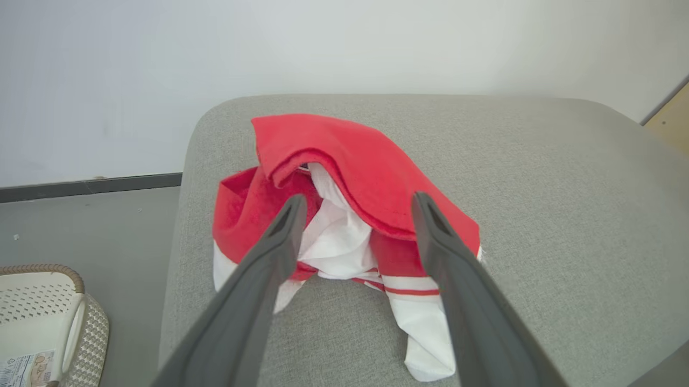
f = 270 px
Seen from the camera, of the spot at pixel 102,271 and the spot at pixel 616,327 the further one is the spot at pixel 102,271.
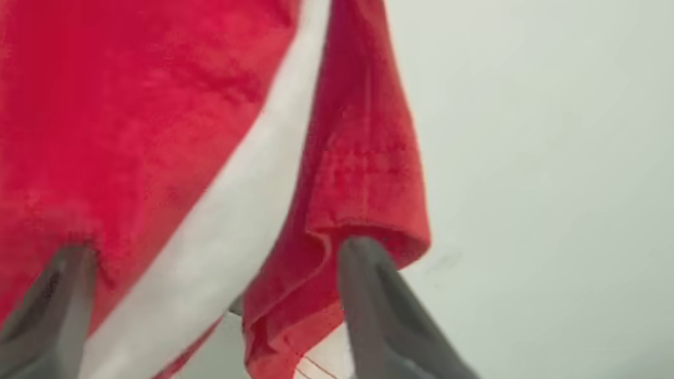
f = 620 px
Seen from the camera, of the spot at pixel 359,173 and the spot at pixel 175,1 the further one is the spot at pixel 359,173.
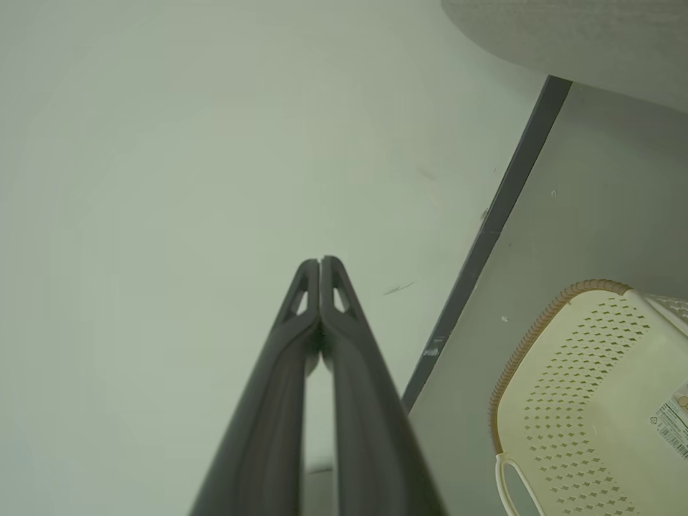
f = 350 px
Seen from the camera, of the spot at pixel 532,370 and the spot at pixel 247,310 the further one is the spot at pixel 247,310.
